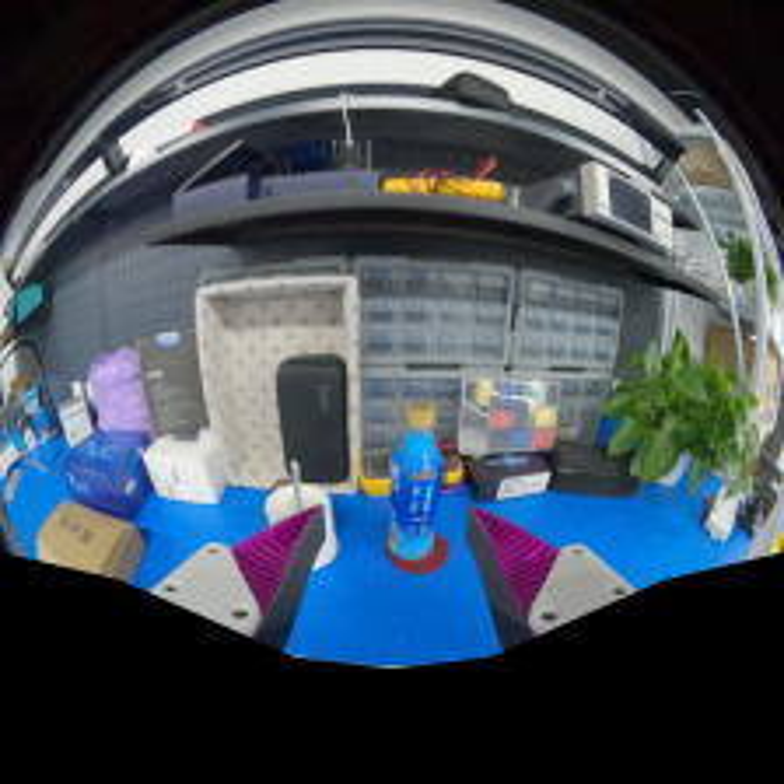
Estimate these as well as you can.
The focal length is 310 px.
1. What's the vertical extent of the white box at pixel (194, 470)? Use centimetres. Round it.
9 centimeters
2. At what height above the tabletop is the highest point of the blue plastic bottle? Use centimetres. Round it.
21 centimeters
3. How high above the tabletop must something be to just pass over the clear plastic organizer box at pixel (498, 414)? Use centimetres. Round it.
18 centimeters
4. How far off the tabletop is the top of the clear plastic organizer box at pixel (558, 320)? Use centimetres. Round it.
37 centimeters
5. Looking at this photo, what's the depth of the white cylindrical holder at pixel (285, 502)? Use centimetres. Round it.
37 centimeters
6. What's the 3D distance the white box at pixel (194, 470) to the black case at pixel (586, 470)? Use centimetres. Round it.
67 centimeters
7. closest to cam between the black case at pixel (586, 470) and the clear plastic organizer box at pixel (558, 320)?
The black case
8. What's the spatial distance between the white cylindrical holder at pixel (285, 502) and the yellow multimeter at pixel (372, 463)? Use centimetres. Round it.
19 centimeters
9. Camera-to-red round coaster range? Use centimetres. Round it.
38 centimeters
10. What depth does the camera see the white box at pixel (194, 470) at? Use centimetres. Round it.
41 centimeters
